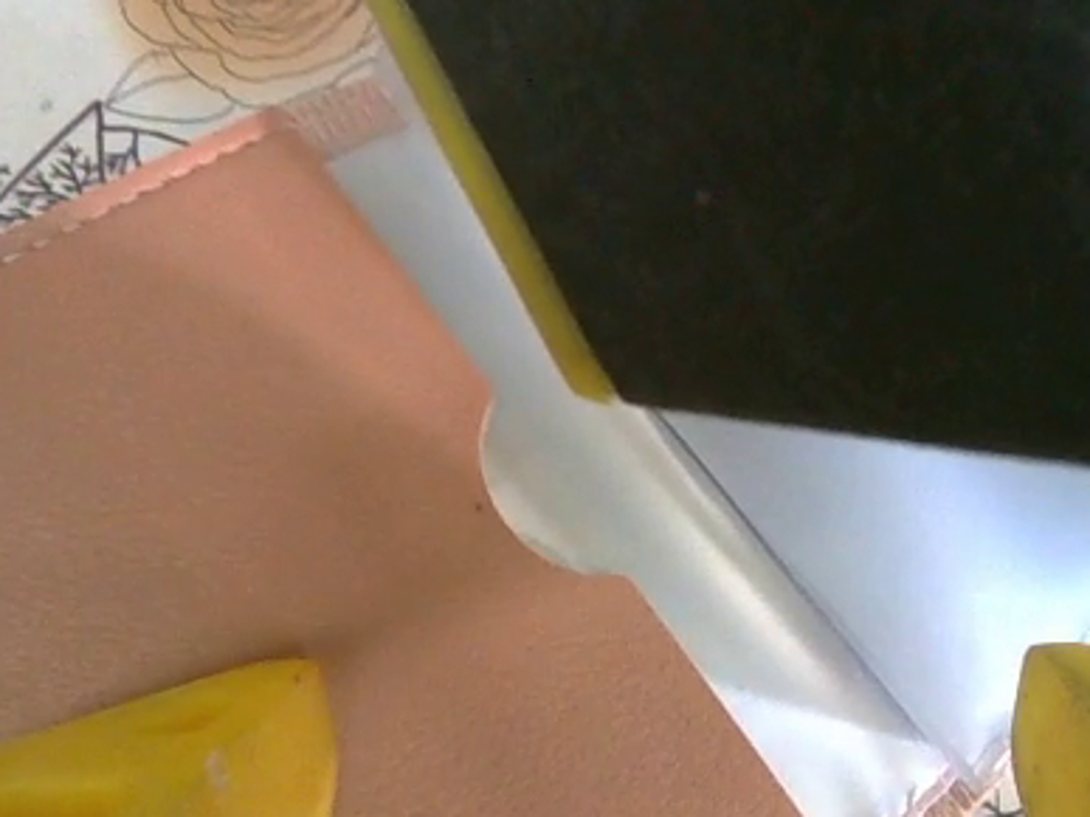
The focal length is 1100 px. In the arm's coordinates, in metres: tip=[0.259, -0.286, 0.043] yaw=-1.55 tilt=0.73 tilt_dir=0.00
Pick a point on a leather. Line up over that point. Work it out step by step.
Leather: at (147, 446)
Going straight down, the gripper lands at: (673, 697)
Offset right in the image: about -0.050 m
Offset up in the image: about 0.024 m
Image right, in the arm's axes = (cos(yaw), sin(yaw)) = (cos(-1.55), sin(-1.55)) = (0.021, -1.000)
Image up, in the arm's axes = (-sin(yaw), cos(yaw)) = (1.000, 0.021)
Move = offset right * image right + offset up * image up = -0.050 * (0.021, -1.000) + 0.024 * (1.000, 0.021) = (0.023, 0.051) m
Target = tip + move = (0.259, -0.286) + (0.023, 0.051) = (0.282, -0.235) m
Distance to move = sqrt(0.023^2 + 0.051^2) = 0.056 m
Lined up before the move (within 0.02 m)? 0.056 >= 0.02, so no
